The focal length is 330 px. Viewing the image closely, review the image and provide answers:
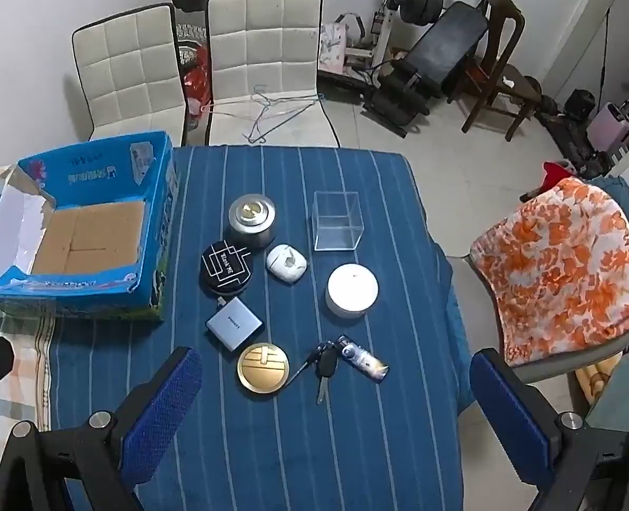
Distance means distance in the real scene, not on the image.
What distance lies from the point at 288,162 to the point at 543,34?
2558 mm

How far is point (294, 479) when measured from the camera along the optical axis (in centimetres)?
32.9

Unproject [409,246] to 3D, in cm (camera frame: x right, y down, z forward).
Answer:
(15.2, -1.5, 50.6)

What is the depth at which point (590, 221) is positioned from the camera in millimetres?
496

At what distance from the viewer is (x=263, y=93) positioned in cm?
113.6

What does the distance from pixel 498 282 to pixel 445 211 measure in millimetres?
823

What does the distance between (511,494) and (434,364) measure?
1145 millimetres

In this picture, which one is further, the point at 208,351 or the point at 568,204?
the point at 568,204

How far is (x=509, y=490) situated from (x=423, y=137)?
1891 mm

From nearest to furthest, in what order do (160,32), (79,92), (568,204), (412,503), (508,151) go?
(412,503), (568,204), (160,32), (79,92), (508,151)

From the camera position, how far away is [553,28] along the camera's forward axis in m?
1.503

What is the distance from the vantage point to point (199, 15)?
1.475 metres

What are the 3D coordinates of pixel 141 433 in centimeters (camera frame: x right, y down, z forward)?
(-4.8, 4.8, 7.0)

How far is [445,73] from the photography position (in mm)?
1509

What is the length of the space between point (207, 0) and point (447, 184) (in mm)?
1412

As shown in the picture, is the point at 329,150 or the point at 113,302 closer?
the point at 113,302

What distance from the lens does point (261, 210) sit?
46.4cm

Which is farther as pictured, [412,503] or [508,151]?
[508,151]

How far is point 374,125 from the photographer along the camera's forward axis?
1.755m

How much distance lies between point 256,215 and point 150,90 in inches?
39.22

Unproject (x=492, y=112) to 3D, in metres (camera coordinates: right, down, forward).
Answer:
(1.332, -1.092, 2.020)

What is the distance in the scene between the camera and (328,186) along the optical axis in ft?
1.795

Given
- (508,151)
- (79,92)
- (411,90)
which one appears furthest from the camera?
(508,151)
